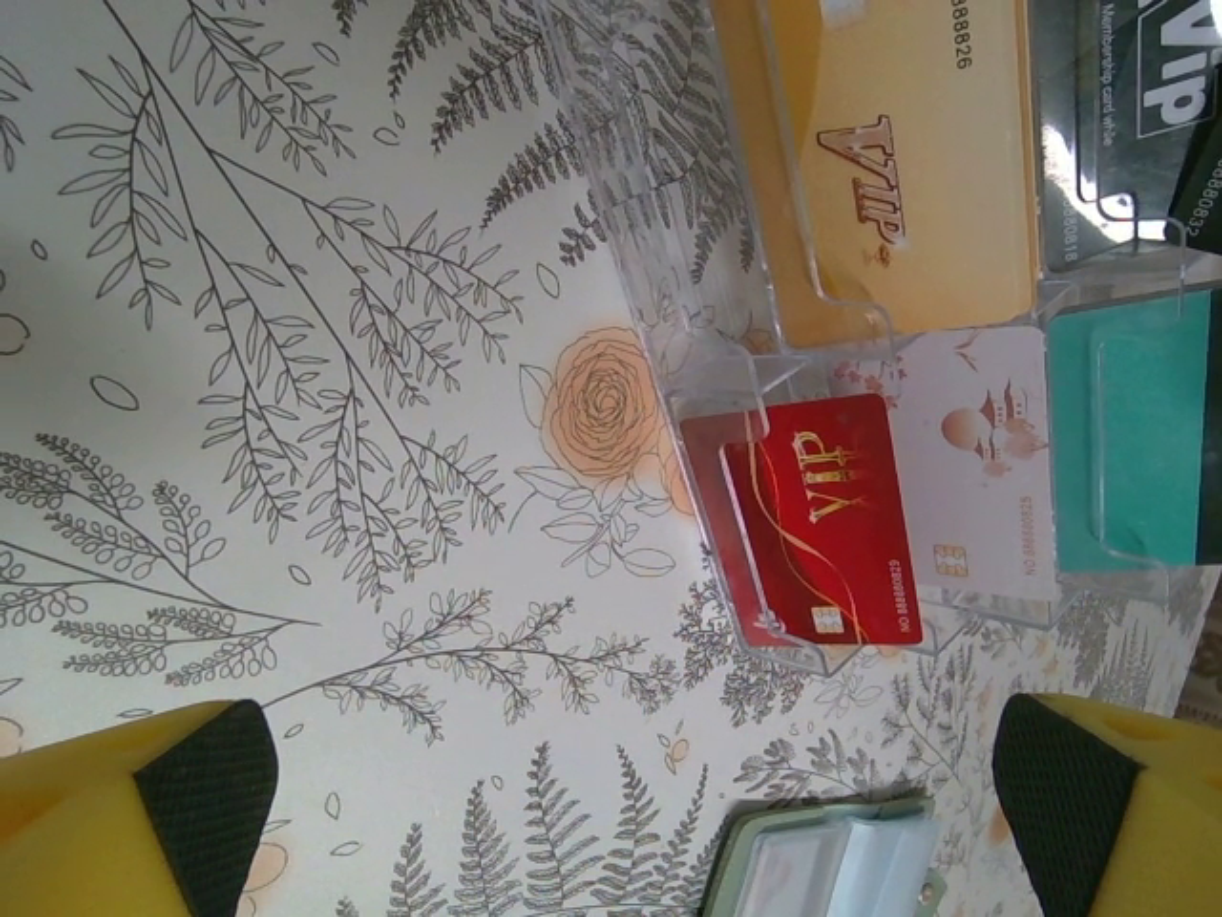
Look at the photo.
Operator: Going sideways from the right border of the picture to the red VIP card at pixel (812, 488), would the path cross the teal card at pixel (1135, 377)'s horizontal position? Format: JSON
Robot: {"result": "yes"}
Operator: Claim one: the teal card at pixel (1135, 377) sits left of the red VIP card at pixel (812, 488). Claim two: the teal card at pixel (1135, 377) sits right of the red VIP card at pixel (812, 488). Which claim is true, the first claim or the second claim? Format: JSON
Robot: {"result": "the second claim"}
